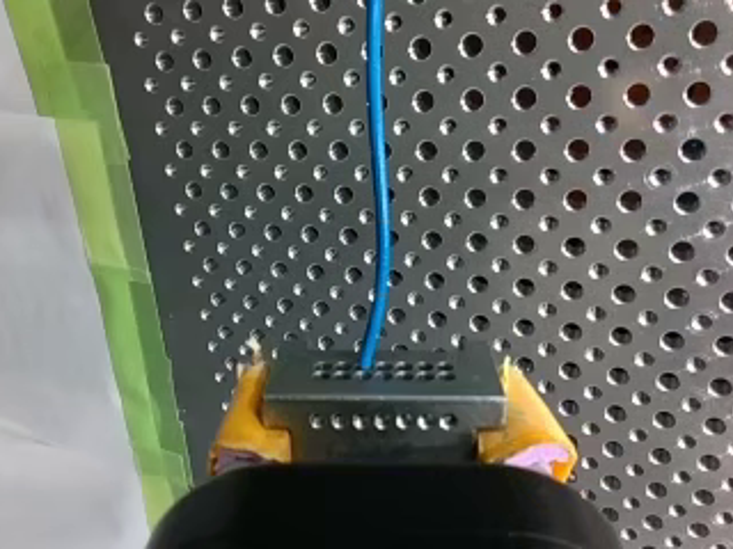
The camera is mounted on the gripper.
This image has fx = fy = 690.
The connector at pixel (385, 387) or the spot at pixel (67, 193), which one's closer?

The connector at pixel (385, 387) sits closer.

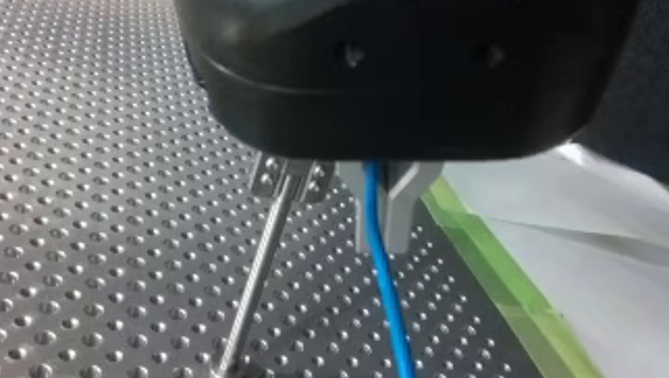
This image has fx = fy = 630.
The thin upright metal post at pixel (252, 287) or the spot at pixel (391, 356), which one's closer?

The thin upright metal post at pixel (252, 287) sits closer.

